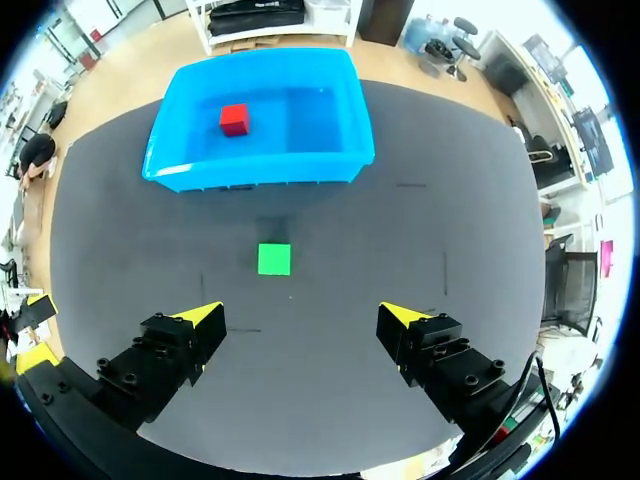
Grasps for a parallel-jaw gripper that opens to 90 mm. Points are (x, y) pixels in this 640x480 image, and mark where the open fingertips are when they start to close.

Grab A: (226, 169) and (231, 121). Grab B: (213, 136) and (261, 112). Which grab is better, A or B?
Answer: B

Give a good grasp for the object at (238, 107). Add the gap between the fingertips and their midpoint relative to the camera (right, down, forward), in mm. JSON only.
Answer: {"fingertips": [[218, 127], [258, 121]], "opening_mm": 54, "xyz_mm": [-89, -137, 232]}

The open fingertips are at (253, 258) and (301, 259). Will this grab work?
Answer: Yes

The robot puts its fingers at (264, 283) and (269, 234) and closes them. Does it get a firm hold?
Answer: Yes

